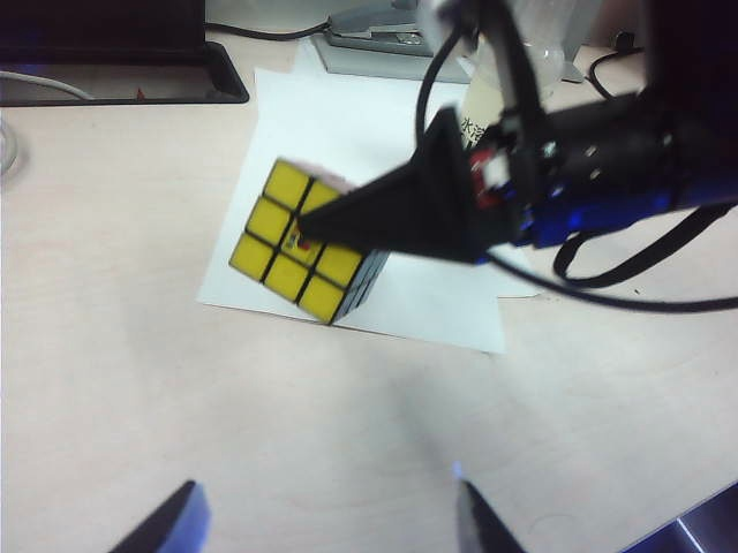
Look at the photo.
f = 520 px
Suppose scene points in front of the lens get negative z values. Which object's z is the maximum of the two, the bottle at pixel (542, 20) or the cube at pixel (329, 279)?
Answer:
the cube
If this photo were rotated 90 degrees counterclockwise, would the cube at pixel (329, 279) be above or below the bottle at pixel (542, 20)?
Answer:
below
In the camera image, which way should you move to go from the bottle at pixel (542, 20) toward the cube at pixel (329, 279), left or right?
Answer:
left
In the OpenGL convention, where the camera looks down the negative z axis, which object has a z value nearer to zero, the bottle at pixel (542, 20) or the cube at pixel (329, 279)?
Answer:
the cube
